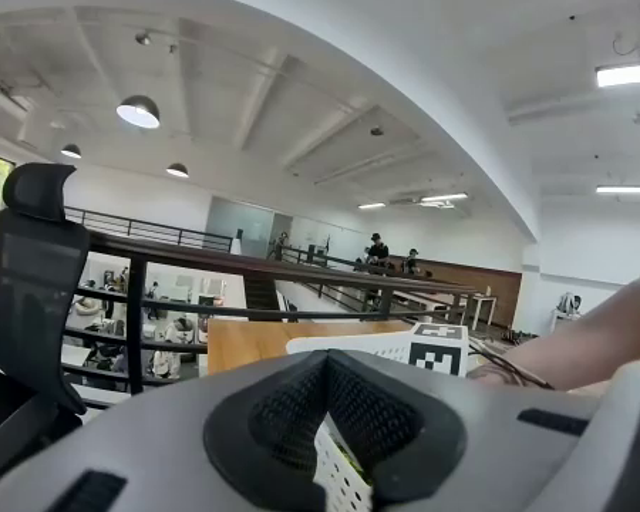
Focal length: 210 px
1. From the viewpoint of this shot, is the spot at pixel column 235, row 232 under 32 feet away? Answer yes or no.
Yes
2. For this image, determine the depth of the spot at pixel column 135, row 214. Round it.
16 feet
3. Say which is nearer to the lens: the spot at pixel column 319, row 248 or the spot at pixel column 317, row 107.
The spot at pixel column 317, row 107
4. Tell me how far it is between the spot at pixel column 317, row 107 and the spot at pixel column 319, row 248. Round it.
13 feet
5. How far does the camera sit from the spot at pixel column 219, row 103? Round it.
12 feet
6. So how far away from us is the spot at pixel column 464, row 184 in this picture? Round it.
14 feet
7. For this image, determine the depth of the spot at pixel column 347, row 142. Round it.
15 feet
